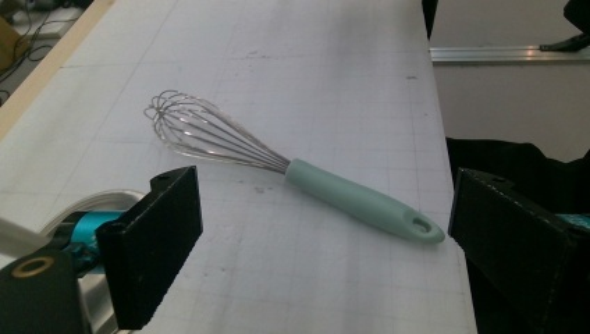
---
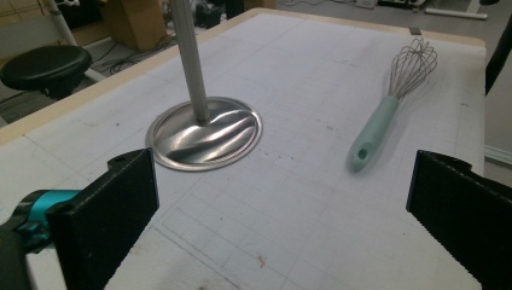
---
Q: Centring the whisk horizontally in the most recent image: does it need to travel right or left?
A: left
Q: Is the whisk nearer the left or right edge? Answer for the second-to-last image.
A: left
